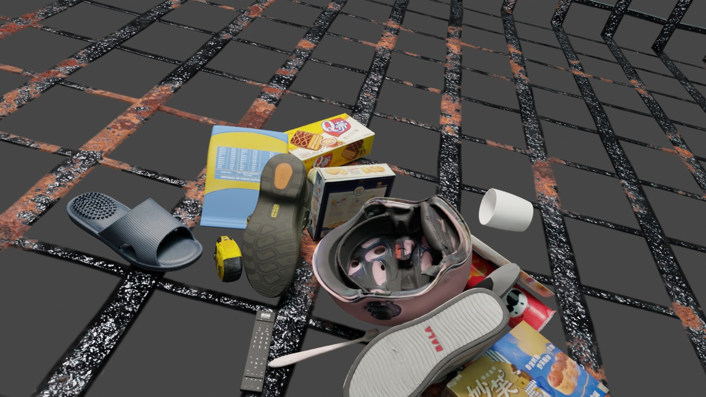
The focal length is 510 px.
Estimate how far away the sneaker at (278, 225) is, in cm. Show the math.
Opposite edges: (283, 153), (263, 296)
Physical size parallel to the image plane ~ 25.1 cm
Size in the image = sqrt((283 - 263)**2 + (296 - 153)**2) = 144 px
Distance from the camera = focal length * physical size / size in the image = 510 * 25.1 / 144 = 88.9 cm
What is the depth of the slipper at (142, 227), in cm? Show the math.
Opposite edges: (86, 192), (189, 265)
Physical size parallel to the image plane ~ 21.5 cm
Size in the image = sqrt((189 - 86)**2 + (265 - 192)**2) = 126 px
Distance from the camera = focal length * physical size / size in the image = 510 * 21.5 / 126 = 87.0 cm
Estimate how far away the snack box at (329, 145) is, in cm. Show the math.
Opposite edges: (290, 153), (369, 129)
Physical size parallel to the image plane ~ 19.2 cm
Size in the image = sqrt((369 - 290)**2 + (153 - 129)**2) = 83 px
Distance from the camera = focal length * physical size / size in the image = 510 * 19.2 / 83 = 118.0 cm
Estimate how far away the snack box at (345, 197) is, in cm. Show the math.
Opposite edges: (306, 228), (394, 173)
Physical size parallel to the image plane ~ 19.8 cm
Size in the image = sqrt((394 - 306)**2 + (228 - 173)**2) = 104 px
Distance from the camera = focal length * physical size / size in the image = 510 * 19.8 / 104 = 97.1 cm
